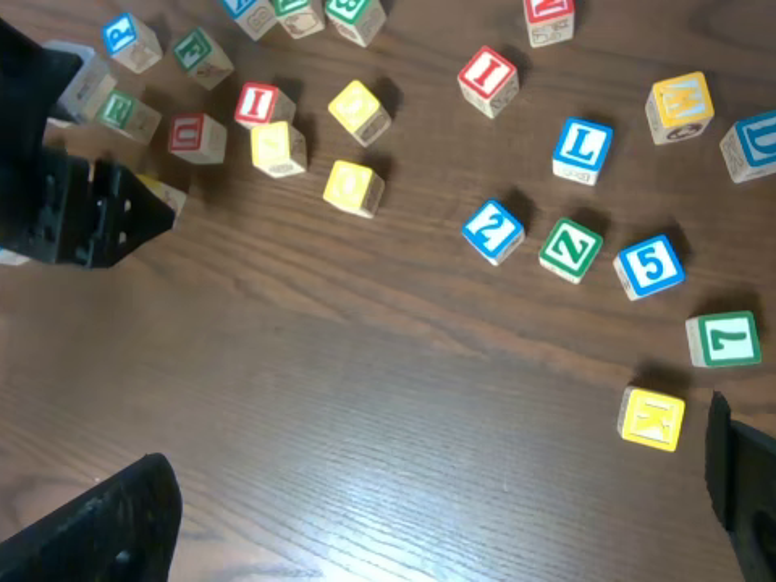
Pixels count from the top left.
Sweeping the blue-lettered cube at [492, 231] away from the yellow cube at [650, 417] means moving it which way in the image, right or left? left
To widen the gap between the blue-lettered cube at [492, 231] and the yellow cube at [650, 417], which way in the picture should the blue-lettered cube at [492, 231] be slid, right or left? left
